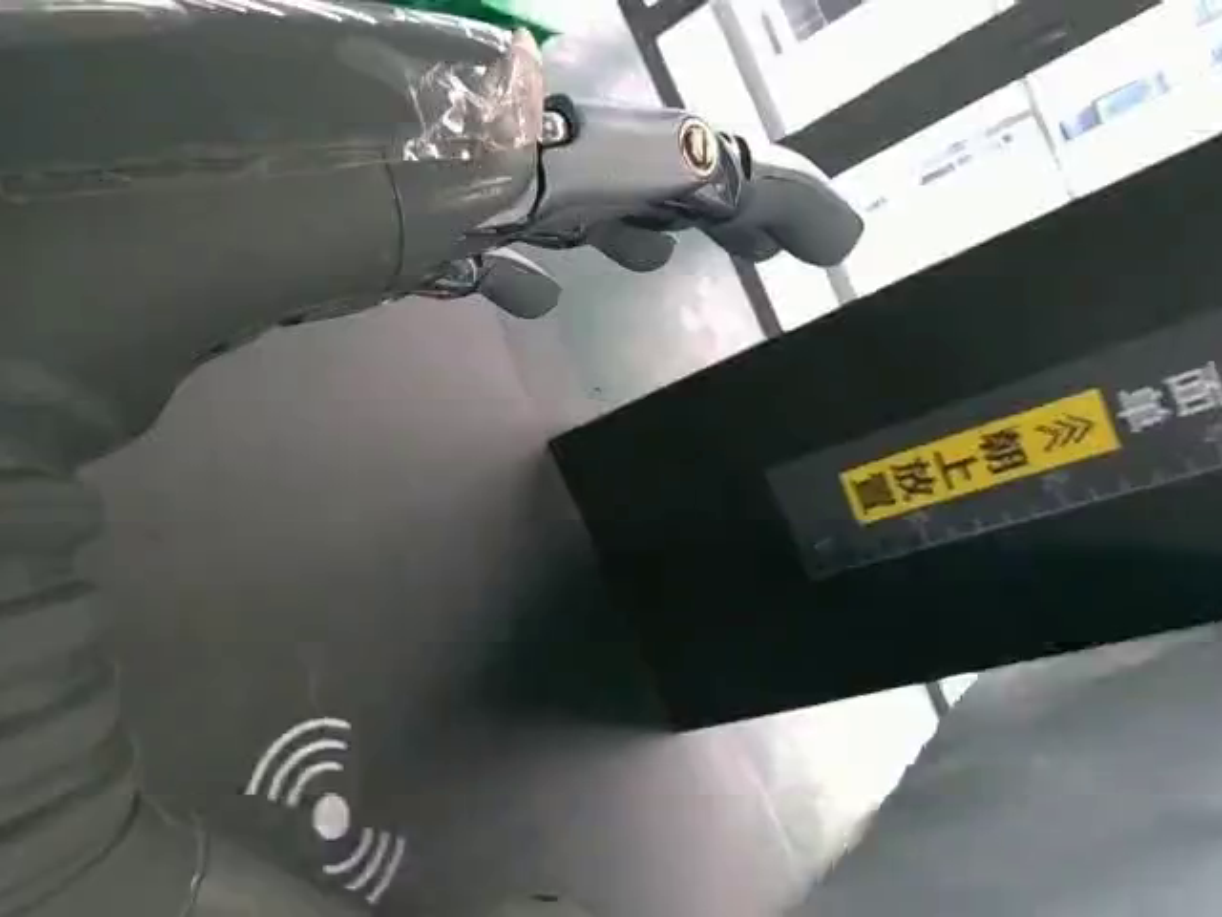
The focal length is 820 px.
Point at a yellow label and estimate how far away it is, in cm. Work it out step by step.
Location: (1056, 434)
Endpoints: (846, 497), (1109, 418)
Span in the image = sqrt((1109 - 846)**2 + (497 - 418)**2) = 275 px
Physical span ~ 9.1 cm
Depth = focal length * physical span / span in the image = 820 * 9.1 / 275 = 27.1 cm
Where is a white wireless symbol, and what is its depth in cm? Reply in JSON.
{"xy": [308, 749], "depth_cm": 22.2}
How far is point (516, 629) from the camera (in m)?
0.30
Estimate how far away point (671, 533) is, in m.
0.34
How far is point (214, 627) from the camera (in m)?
0.21
